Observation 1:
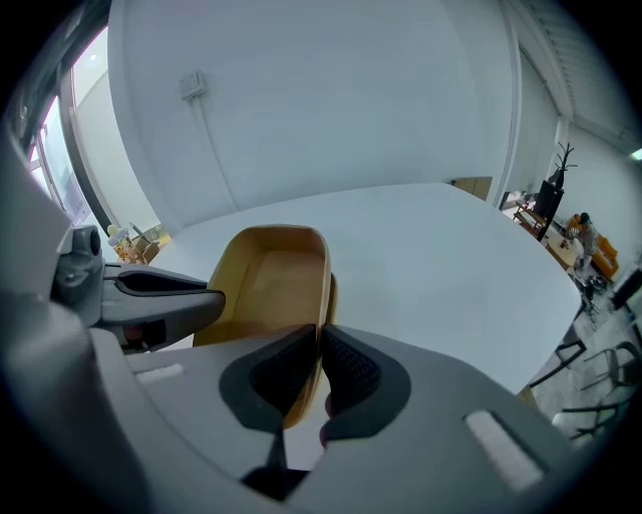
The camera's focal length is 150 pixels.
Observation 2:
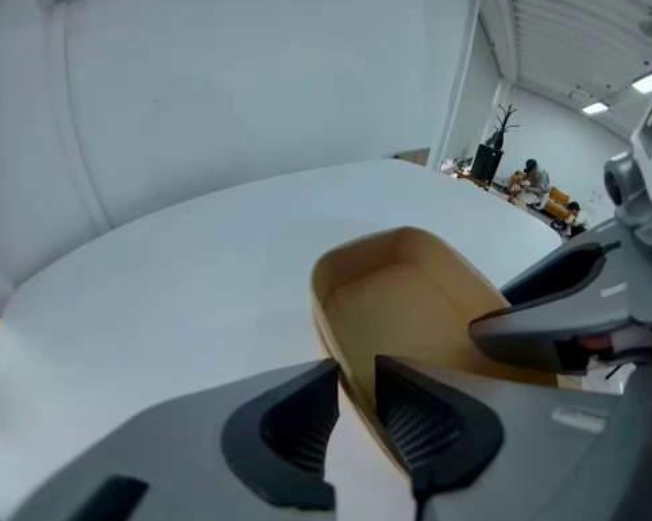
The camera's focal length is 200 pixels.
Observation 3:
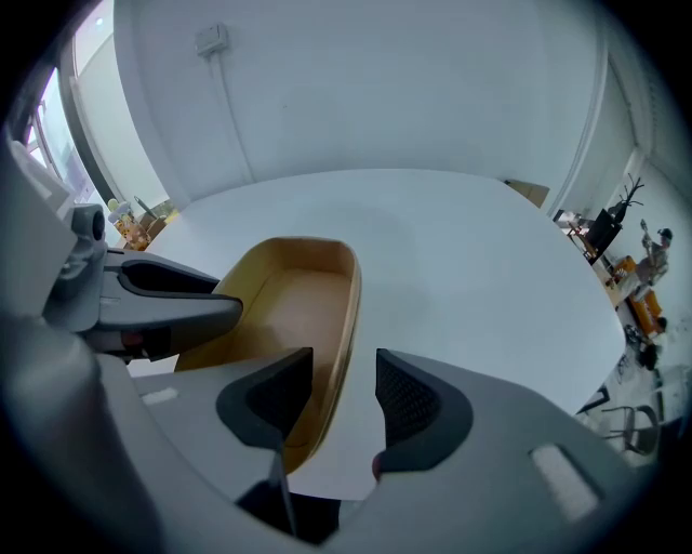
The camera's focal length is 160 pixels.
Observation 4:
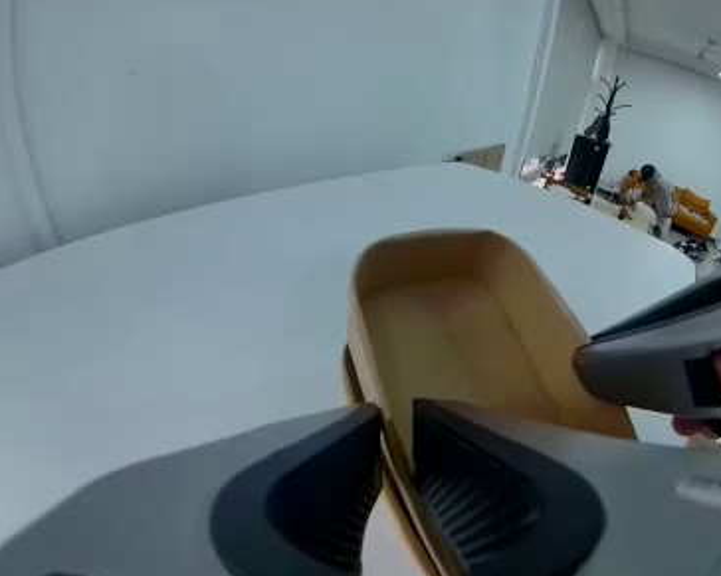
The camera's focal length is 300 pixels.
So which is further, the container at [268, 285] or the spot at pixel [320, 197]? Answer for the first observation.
spot at pixel [320, 197]

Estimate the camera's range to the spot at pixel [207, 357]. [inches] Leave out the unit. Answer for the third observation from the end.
6.4

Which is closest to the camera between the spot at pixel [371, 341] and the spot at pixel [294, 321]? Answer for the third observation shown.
spot at pixel [294, 321]

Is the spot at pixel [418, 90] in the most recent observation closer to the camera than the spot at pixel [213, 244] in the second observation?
No

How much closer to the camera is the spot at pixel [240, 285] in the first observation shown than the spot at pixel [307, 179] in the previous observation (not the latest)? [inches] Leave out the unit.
10.2

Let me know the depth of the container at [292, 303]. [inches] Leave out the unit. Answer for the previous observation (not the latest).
5.3

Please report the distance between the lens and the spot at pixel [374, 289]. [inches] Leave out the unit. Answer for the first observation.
8.3

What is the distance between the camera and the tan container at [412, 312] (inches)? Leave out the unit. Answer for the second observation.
5.9

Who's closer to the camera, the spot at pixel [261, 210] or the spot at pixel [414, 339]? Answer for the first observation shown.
spot at pixel [414, 339]

